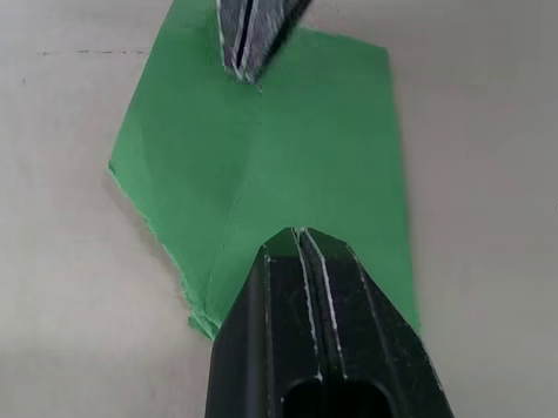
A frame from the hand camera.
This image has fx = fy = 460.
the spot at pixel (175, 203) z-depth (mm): 102
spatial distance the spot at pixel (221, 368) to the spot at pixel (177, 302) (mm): 36
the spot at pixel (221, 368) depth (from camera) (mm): 61
